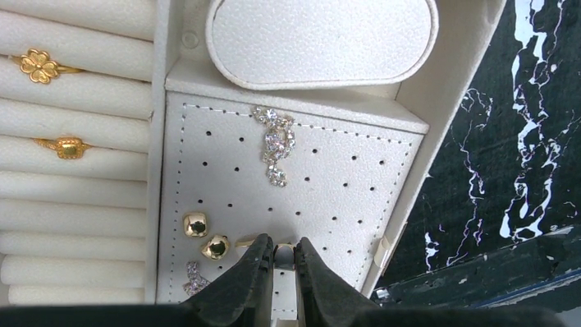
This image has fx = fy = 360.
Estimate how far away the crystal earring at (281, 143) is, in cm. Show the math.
Physical size ≈ 1.1 cm
Endpoints: (264, 148), (294, 141)
Apparent size = √((294 - 264)² + (148 - 141)²) = 31 px
Depth = focal length · physical size / apparent size = 360 · 1.1 / 31 = 12.8 cm
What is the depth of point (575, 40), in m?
0.210
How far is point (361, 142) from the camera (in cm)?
13.6
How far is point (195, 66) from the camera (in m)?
0.121
